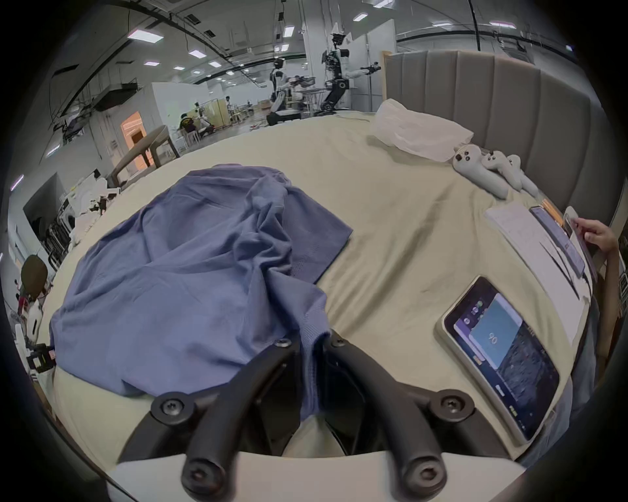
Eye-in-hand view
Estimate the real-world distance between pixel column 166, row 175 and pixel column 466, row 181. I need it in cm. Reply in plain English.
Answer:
The vector from pixel column 166, row 175 to pixel column 466, row 181 has a length of 83.3 centimetres.
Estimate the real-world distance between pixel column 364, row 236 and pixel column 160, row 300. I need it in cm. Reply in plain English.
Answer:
The vector from pixel column 364, row 236 to pixel column 160, row 300 has a length of 20.2 centimetres.
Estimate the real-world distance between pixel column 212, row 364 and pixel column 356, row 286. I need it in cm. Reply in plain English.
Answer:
The vector from pixel column 212, row 364 to pixel column 356, row 286 has a length of 11.7 centimetres.
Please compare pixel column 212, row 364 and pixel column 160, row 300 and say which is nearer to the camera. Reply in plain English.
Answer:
Comparing pixel column 212, row 364 and pixel column 160, row 300, the smaller distance from the camera belongs to pixel column 212, row 364.
